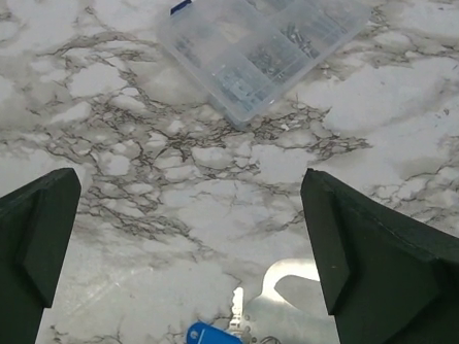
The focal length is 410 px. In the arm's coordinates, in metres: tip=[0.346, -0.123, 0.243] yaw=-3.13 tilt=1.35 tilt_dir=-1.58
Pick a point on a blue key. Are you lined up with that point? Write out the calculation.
Blue key: at (207, 340)
Spot straight below the gripper: (177, 269)
Error right in the picture ≈ 0.025 m
Error up in the picture ≈ -0.055 m
Picture right, in the arm's axes = (cos(yaw), sin(yaw)) = (cos(-3.13), sin(-3.13)) = (-1.000, -0.012)
Picture up, in the arm's axes = (-sin(yaw), cos(yaw)) = (0.012, -1.000)
Move = error right * picture right + error up * picture up = 0.025 * (-1.000, -0.012) + (-0.055) * (0.012, -1.000) = (-0.026, 0.055) m
Goal = tip + move = (0.346, -0.123) + (-0.026, 0.055) = (0.320, -0.068) m
Distance to move = sqrt((-0.026)^2 + 0.055^2) = 0.061 m
Lined up (within 0.02 m)? 0.061 >= 0.02, so no
